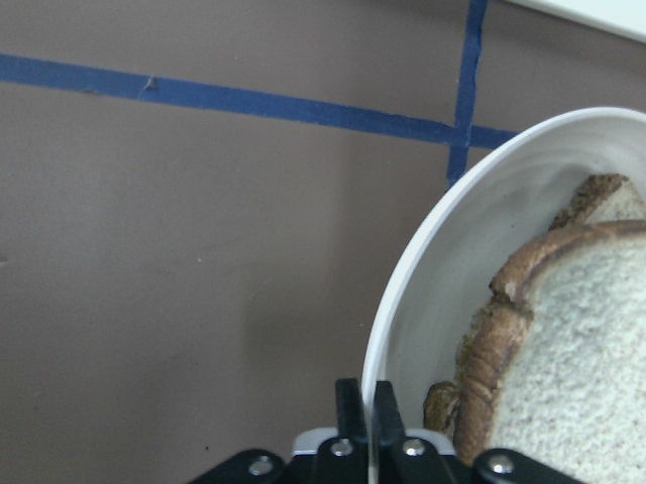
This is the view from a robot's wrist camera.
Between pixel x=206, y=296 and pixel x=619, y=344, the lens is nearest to pixel x=619, y=344.
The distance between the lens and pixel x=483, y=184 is 0.173 m.
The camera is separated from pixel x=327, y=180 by 0.208 m.
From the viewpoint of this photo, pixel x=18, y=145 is 0.177 m away.
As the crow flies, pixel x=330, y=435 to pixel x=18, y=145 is 0.156 m.
